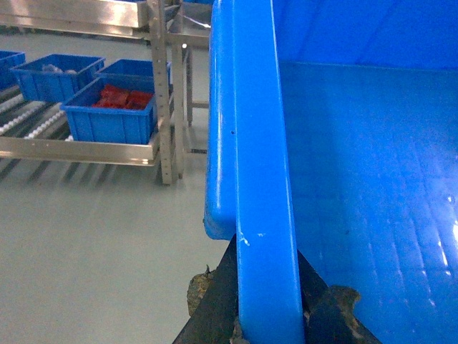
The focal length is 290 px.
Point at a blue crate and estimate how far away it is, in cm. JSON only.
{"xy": [45, 86], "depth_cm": 148.9}
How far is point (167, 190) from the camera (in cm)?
152.1
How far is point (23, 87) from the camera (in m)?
1.482
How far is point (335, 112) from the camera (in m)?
0.283
